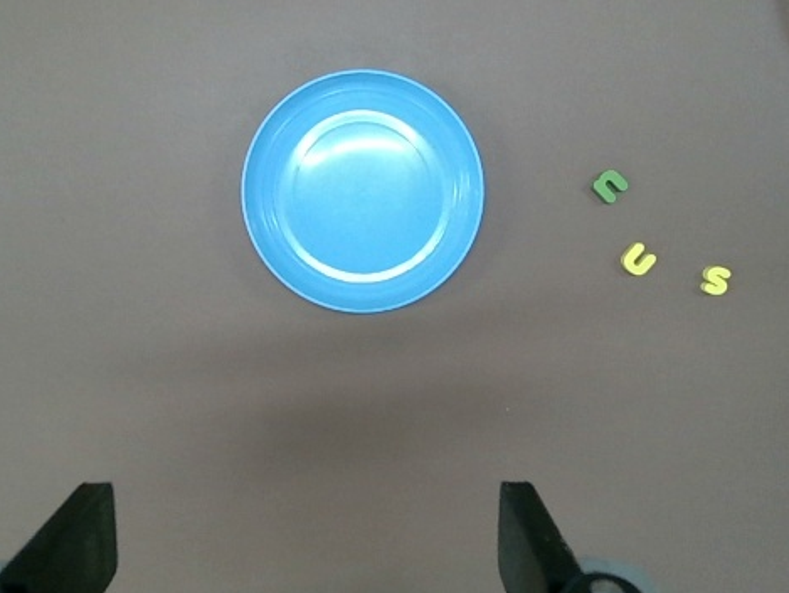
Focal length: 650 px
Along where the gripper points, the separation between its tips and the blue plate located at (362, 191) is 39 cm.
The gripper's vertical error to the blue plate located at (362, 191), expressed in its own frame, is 8 cm up.
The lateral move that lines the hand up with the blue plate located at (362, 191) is 2 cm to the right.
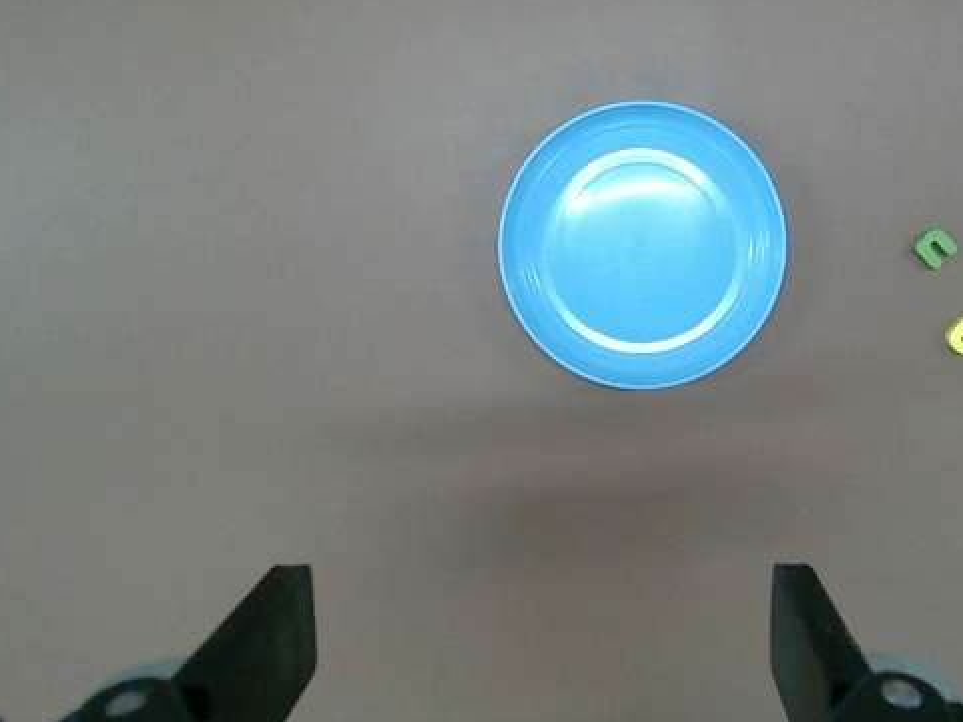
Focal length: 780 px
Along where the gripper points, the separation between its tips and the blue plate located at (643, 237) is 39 cm.
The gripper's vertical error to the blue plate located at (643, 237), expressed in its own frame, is 6 cm up.
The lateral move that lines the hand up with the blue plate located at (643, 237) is 4 cm to the right.
